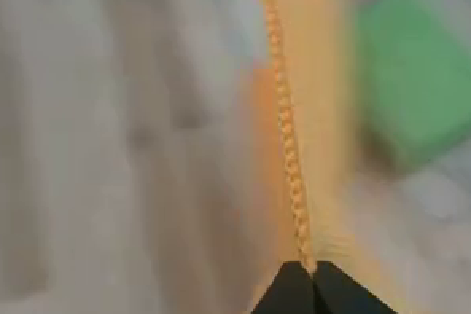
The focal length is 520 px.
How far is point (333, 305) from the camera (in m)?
0.083
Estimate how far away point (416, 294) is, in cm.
43.9
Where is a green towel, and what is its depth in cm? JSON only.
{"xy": [432, 93], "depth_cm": 48.1}
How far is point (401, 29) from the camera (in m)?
0.516
